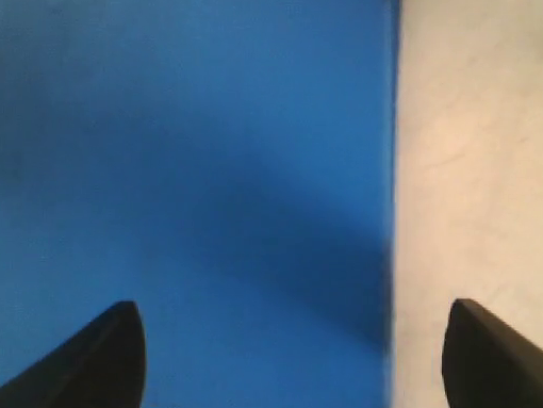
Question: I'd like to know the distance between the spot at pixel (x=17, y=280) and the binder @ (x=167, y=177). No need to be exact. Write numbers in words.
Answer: Eight centimetres

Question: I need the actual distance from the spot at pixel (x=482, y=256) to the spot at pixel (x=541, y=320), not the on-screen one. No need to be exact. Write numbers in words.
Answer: Two centimetres

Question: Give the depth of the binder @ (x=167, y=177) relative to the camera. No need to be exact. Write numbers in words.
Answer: Eighteen centimetres

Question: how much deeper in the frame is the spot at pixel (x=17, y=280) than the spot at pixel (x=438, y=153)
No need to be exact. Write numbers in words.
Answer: Six centimetres

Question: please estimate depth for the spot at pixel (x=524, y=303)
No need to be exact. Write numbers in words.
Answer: Thirteen centimetres

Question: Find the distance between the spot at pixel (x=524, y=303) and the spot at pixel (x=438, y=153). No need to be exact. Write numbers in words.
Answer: Four centimetres

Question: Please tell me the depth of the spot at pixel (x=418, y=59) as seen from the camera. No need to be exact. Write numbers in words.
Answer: Fifteen centimetres

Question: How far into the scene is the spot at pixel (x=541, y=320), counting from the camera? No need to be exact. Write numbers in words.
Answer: Thirteen centimetres

